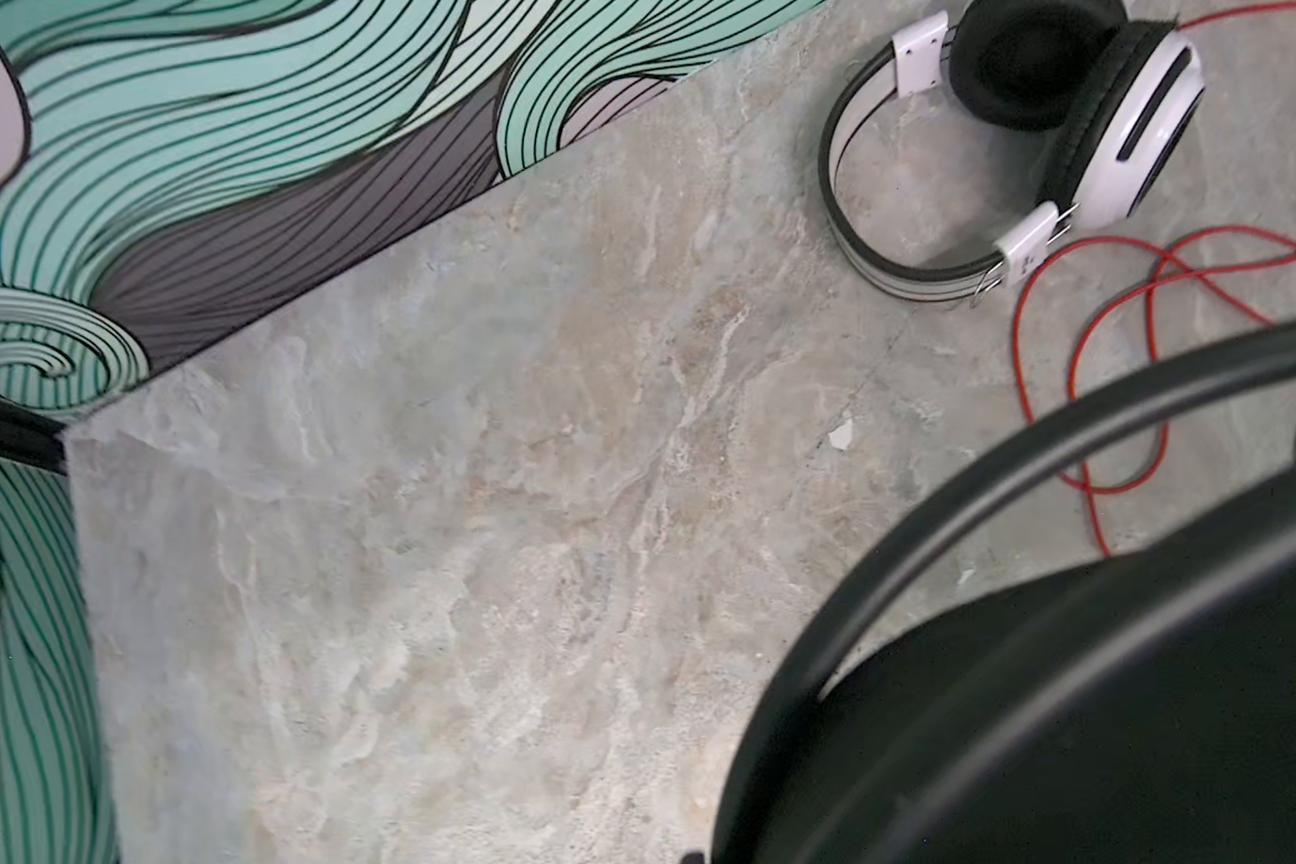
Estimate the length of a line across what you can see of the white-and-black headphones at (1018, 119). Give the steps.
True size ≈ 14.3 cm
Opposite edges: (962, 19), (1080, 227)
Apparent size = √((1080 - 962)² + (227 - 19)²) = 239 px
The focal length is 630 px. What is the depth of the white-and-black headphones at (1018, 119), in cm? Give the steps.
Depth = focal length × true size / apparent size = 630 × 14.3 / 239 = 37.7 cm
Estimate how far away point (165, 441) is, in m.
0.505
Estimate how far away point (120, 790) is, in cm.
44.1
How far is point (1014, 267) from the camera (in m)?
0.381
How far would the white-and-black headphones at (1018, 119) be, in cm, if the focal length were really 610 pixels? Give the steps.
Depth = focal length × true size / apparent size = 610 × 14.3 / 239 = 36.5 cm
